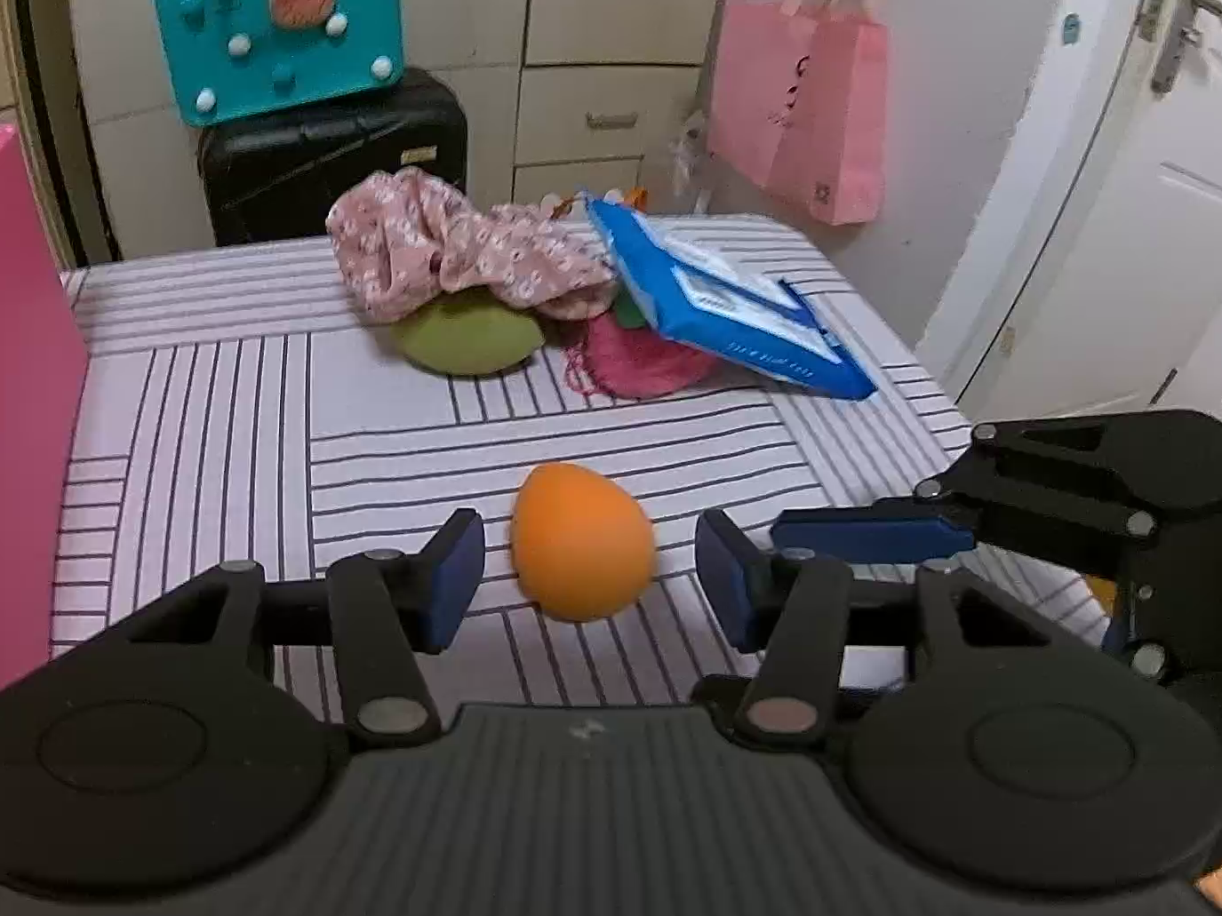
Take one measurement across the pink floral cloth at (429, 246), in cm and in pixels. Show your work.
Actual span ≈ 9.7 cm
Edges: (333, 249), (591, 243)
Span in the image = √((591 - 333)² + (249 - 243)²) = 258 px
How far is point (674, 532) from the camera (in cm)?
21.6
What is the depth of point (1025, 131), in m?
0.561
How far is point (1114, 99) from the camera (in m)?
0.529
